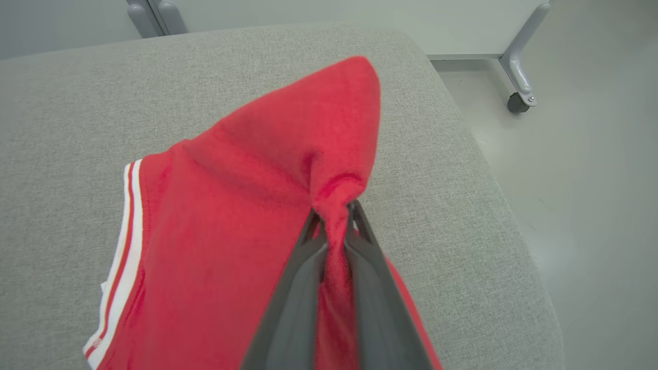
Question: Estimate the distance from the camera to the spot at pixel column 599, row 255.
Answer: I'd say 59.8 centimetres.

Question: Is the spot at pixel column 87, row 229 less than 30 centimetres out from the lens? Yes or no?
Answer: Yes

Question: Guess how far the spot at pixel column 505, row 117 is from the lens.
Answer: Maybe 78.9 centimetres.

Question: Is the spot at pixel column 556, row 109 less than 130 centimetres away from where the picture was taken? Yes or no?
Answer: Yes

Question: Compute the norm of the vector from the spot at pixel column 505, row 117 to the spot at pixel column 387, row 112.
Answer: It's about 70.2 centimetres.

Question: Please tell me the depth of the spot at pixel column 387, row 112 as seen from the camera.
Answer: Maybe 29.0 centimetres.

